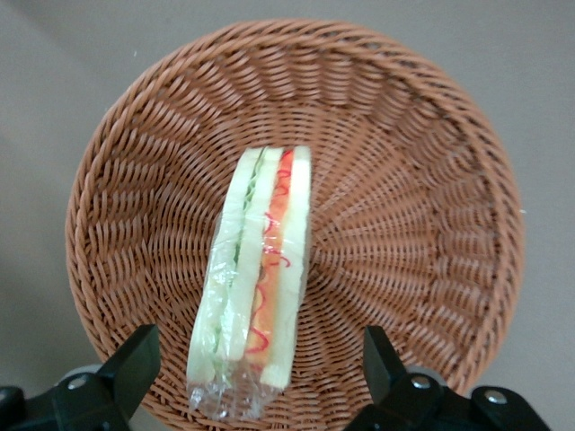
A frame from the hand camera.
Q: is the basket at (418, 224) more right than the gripper fingers
True or false?
A: True
Q: Along the approach vector, what's the offset from the TCP to the basket?
A: 0.098 metres
Q: To point my fingers straight at the basket, up or down in my image?
A: Up
